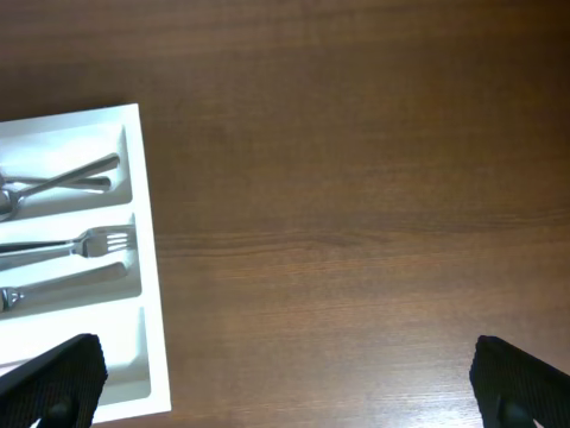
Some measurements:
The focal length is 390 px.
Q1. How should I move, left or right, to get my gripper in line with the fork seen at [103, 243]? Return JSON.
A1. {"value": "left"}

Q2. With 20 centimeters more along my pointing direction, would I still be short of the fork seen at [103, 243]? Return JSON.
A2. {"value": true}

